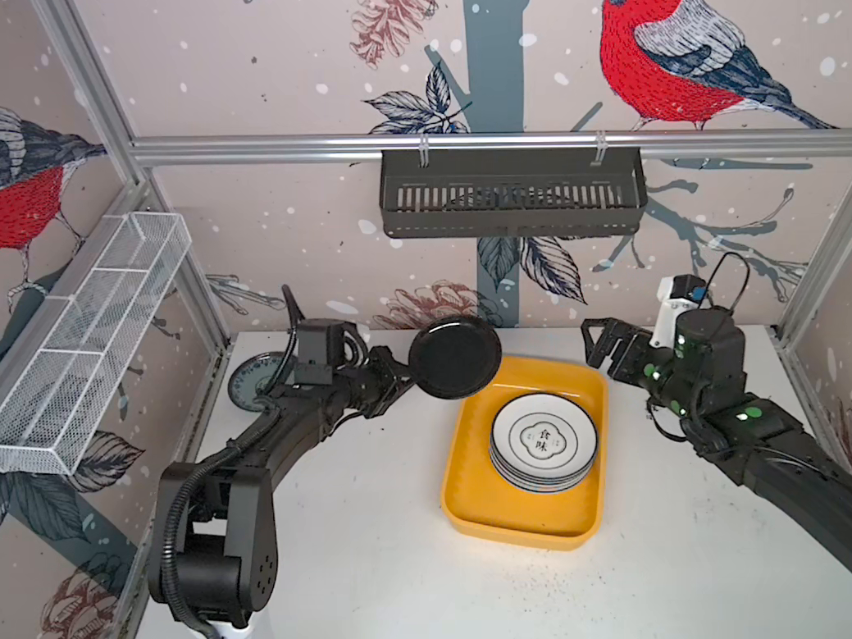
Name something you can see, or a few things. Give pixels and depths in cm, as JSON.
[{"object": "black hanging wire basket", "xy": [599, 190], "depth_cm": 95.3}]
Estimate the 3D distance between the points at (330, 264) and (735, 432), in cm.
82.5
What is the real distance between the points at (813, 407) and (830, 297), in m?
0.215
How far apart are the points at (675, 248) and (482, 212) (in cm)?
37.5
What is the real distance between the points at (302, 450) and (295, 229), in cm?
56.2
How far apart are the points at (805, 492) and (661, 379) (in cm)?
20.3
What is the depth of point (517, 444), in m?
1.008
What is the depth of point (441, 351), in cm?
95.5
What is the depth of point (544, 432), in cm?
101.8
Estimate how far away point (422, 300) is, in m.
1.213
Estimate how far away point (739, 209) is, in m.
1.065
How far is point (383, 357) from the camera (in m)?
0.856
